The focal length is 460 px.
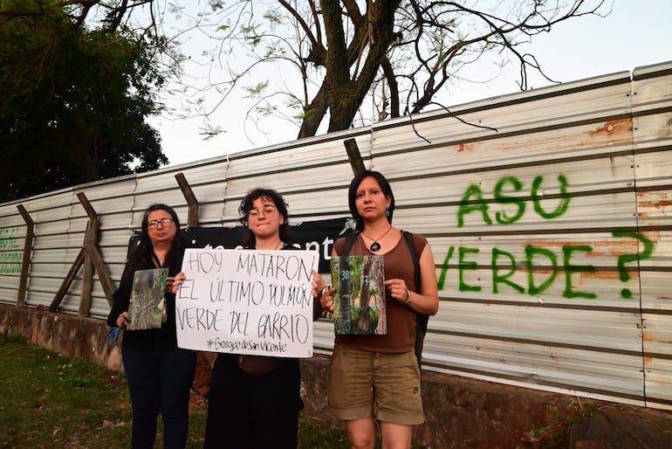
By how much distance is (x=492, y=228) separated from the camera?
3.65 m

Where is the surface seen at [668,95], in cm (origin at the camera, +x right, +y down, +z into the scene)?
(218, -84, 300)

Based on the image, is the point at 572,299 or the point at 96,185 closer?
the point at 572,299

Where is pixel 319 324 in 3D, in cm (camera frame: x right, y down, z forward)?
(-17, 102, 470)

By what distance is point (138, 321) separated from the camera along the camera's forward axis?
2.61m

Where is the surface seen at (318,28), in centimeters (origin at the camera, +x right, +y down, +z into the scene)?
(-40, -465, 1088)

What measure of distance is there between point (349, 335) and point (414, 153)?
7.79ft

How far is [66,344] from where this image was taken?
7199mm

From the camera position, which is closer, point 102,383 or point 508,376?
point 508,376

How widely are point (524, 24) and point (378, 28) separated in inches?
94.9

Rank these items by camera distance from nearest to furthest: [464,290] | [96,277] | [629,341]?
1. [629,341]
2. [464,290]
3. [96,277]

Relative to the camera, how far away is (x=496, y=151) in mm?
3699

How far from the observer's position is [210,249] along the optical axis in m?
2.64

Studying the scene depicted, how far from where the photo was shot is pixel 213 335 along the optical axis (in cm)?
245

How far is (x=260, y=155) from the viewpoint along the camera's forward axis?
5477 millimetres

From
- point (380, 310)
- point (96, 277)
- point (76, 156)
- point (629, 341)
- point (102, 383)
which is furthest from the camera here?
point (76, 156)

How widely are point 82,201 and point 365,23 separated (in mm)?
6067

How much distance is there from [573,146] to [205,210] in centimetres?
433

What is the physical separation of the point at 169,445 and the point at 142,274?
1.02m

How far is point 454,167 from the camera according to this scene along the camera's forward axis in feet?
12.9

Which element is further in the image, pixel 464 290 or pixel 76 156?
pixel 76 156

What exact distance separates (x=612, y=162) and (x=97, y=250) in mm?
7171

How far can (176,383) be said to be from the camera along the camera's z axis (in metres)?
2.69
